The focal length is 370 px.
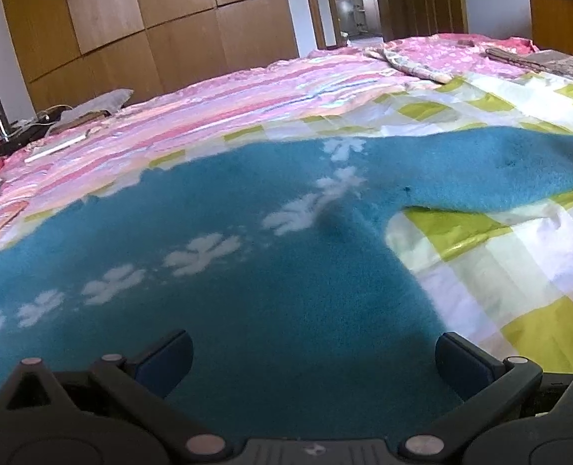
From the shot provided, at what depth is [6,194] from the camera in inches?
27.63

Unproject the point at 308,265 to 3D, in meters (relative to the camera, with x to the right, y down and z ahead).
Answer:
(0.012, 0.018, 0.209)

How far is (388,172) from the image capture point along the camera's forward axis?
0.264 m

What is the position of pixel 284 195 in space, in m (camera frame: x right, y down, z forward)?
(-0.001, -0.028, 0.279)

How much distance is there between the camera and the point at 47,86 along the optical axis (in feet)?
5.902

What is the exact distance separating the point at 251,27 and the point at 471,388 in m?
2.243

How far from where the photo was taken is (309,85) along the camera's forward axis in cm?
69.8

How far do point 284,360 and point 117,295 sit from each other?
0.136 m

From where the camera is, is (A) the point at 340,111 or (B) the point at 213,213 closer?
(B) the point at 213,213

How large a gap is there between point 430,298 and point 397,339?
1.76 inches

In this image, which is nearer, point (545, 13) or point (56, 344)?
point (56, 344)

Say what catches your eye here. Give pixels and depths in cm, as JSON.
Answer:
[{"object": "checked yellow-and-white sheet", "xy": [536, 291], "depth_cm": 17.3}]

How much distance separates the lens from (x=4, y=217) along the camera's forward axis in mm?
580

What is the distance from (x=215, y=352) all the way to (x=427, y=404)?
104 millimetres

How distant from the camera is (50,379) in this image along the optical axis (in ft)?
0.242

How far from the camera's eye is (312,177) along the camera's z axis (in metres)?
0.294

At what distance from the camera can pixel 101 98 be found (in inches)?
53.11
